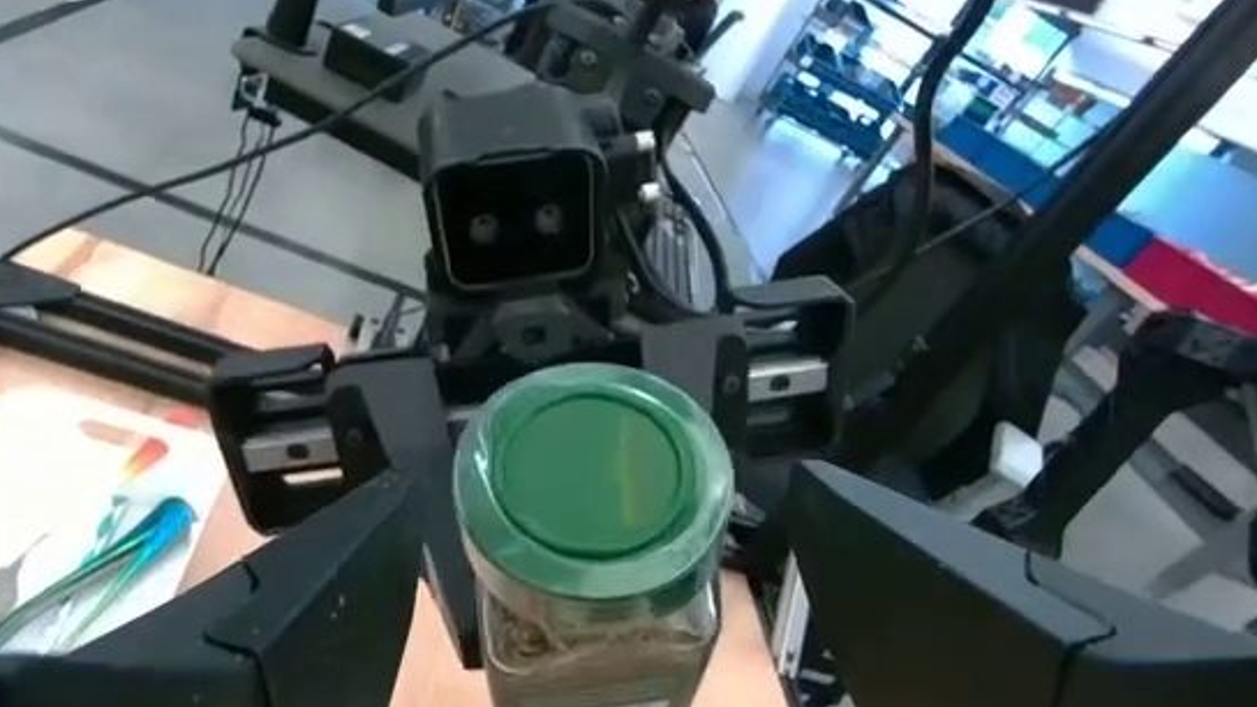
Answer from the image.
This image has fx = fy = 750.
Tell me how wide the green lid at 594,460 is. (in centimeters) Roughly 4.3cm.
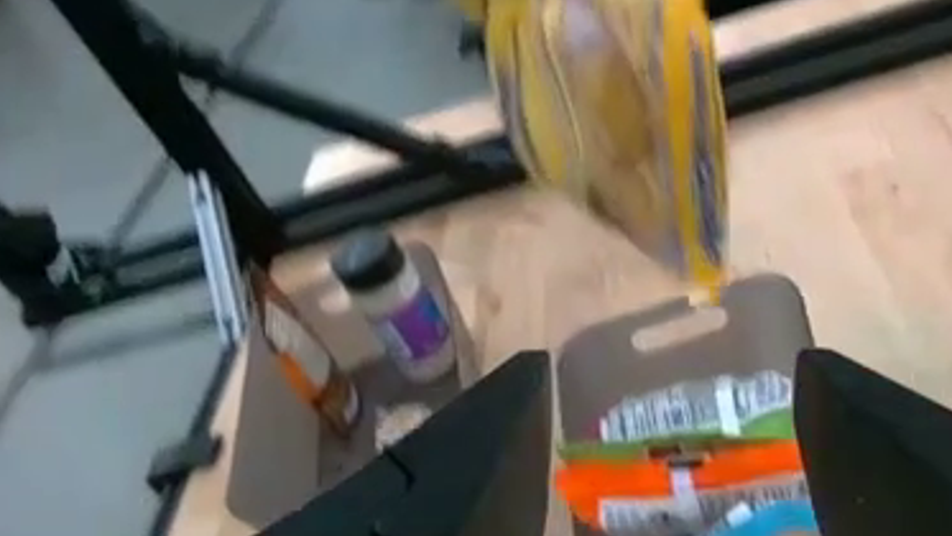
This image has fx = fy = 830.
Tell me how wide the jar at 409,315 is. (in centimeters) Roughly 4.4cm.
